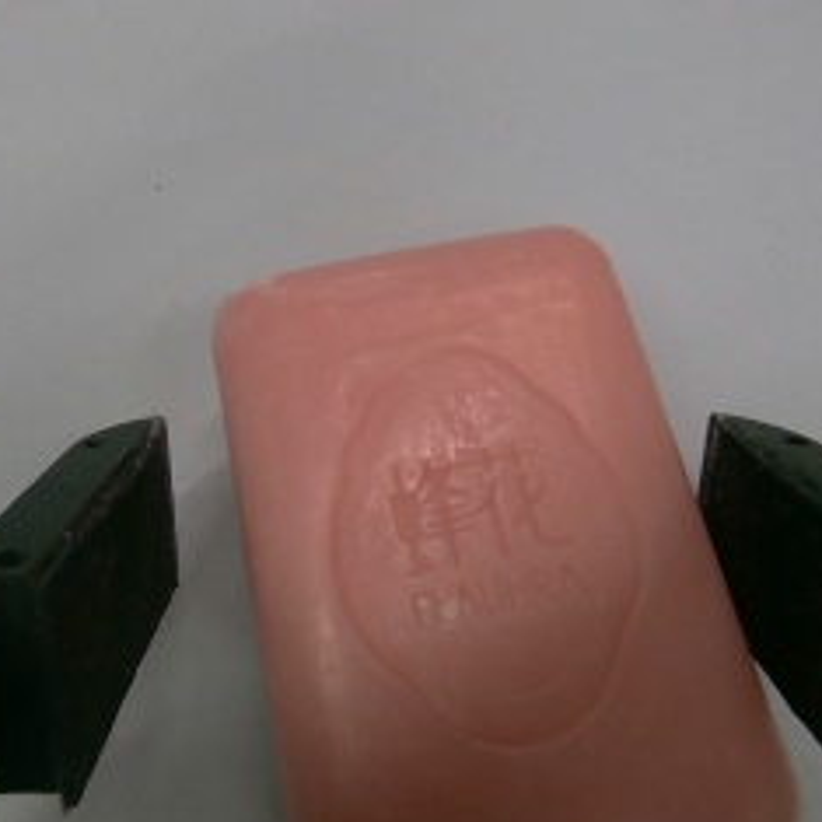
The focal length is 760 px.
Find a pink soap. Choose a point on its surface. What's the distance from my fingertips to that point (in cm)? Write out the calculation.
Where the fingertips would meet: pixel (421, 470), depth ≈ 11.4 cm
Pink soap: pixel (519, 697), depth ≈ 7.8 cm
Ahead = object depth - fingertip depth = 7.8 - 11.4 = -3.6 cm
Right of the fingertips ≈ 0.7 cm
Down from the fingertips ≈ 2.1 cm
Distance = √(ahead² + right² + down²) = √((-3.6)² + 0.7² + 2.1²) = 4.2 cm
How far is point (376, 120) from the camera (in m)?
0.136
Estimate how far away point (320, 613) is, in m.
0.081
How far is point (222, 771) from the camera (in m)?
0.101
